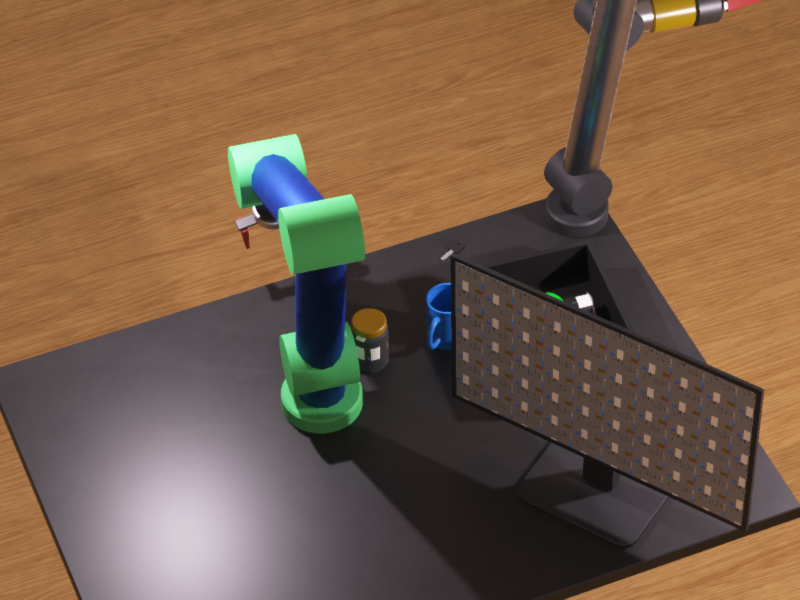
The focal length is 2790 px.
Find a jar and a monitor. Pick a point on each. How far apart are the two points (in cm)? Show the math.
Jar: pixel (370, 339), depth ≈ 467.6 cm
Monitor: pixel (602, 409), depth ≈ 439.6 cm
Difference in the image plane ≈ 38.4 cm
Depth difference = 467.6 - 439.6 = 28.0 cm
Total distance = √(difference in the image plane² + depth difference²) = √(38.4² + 28.0²) = 47.5 cm
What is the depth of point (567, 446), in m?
4.51
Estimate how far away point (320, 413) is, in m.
4.63
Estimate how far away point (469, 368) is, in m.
4.52
